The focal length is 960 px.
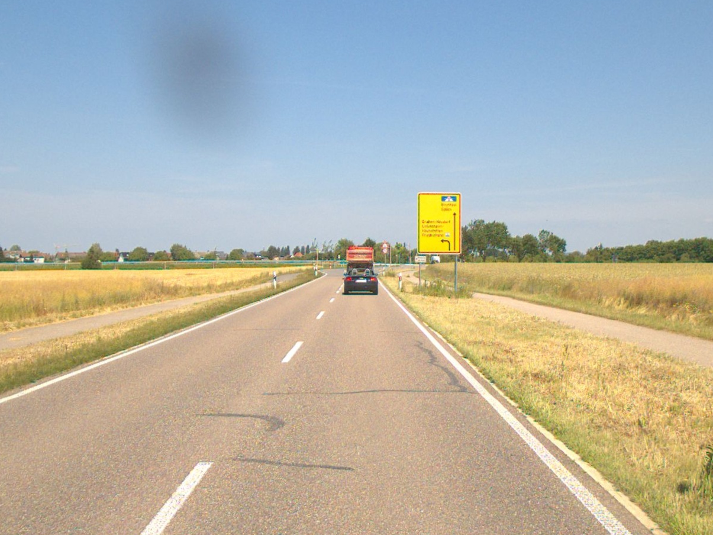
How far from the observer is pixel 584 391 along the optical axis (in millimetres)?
11539

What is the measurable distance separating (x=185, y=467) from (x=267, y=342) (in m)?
11.8

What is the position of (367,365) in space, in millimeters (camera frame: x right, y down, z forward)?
(171, 1438, 14739)

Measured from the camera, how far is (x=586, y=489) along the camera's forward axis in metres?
6.64

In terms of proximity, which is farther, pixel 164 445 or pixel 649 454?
pixel 164 445

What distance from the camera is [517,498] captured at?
6376 millimetres

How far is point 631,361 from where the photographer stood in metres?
15.8

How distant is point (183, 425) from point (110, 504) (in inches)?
114

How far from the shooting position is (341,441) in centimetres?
842

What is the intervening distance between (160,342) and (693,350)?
11033 mm

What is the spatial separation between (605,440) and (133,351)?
11.0m

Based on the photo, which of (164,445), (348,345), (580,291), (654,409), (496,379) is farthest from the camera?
(580,291)

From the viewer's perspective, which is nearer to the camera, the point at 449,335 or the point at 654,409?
the point at 654,409

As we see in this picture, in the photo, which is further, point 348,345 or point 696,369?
point 348,345

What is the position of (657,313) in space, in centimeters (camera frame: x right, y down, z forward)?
(1025, 150, 3229)

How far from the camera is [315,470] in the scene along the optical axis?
23.7 ft

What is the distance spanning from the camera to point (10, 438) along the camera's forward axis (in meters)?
8.72

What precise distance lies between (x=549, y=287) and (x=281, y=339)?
34.2 m

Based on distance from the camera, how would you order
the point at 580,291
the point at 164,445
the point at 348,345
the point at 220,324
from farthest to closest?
the point at 580,291, the point at 220,324, the point at 348,345, the point at 164,445

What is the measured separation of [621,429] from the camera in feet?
29.0

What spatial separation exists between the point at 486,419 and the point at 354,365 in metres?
5.23

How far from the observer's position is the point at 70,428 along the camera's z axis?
919cm

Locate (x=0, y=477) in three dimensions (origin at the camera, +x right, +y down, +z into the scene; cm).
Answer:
(-262, 147, 708)
